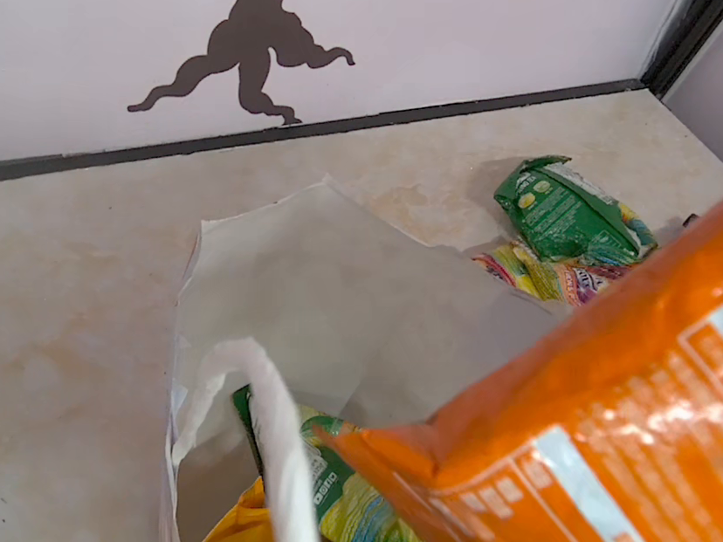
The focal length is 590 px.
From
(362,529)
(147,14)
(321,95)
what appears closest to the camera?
(362,529)

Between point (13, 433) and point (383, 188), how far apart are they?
0.407 meters

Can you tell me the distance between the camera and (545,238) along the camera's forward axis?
614 mm

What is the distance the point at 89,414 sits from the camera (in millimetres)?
400

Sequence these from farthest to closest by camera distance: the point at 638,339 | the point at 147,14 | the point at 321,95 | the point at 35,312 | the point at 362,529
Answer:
the point at 321,95 > the point at 147,14 > the point at 35,312 > the point at 362,529 > the point at 638,339

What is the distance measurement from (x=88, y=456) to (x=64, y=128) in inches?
12.20

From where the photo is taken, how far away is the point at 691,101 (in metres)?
0.904

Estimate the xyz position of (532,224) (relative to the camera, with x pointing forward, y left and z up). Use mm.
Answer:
(616, -161, 42)

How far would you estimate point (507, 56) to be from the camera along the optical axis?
30.49 inches

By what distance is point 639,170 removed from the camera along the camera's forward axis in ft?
2.478

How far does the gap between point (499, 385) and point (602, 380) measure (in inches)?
0.50

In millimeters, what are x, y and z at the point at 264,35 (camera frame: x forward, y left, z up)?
(580, 101, 221)

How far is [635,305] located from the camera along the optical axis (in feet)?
0.282

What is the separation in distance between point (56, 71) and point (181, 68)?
0.118 m

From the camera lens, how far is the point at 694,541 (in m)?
0.091

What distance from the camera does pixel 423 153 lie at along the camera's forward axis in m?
0.671

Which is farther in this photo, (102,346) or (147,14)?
(147,14)

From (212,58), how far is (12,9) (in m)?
0.186

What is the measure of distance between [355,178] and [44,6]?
32.6cm

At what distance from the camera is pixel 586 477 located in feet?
0.288

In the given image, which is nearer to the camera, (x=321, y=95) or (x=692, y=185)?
(x=321, y=95)

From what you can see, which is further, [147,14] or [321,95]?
[321,95]

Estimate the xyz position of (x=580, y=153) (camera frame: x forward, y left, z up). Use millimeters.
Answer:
(745, -247, 129)
